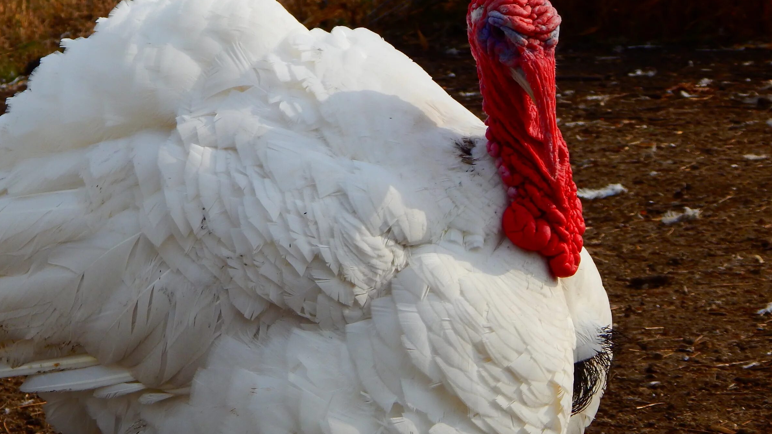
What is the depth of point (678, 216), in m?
5.008
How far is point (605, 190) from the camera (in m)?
5.348
